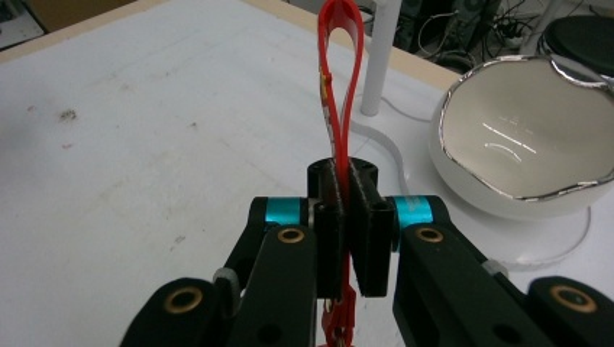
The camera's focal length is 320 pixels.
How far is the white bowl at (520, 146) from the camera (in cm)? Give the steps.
Physical size ≈ 13.2 cm
Edges: (522, 57), (522, 219)
Size in the image = 219 − 57 = 162 px
Depth = focal length × physical size ÷ size in the image = 320 × 13.2 ÷ 162 = 26.1 cm
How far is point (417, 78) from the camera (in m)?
0.436
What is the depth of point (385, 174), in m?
0.313
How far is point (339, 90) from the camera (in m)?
0.394
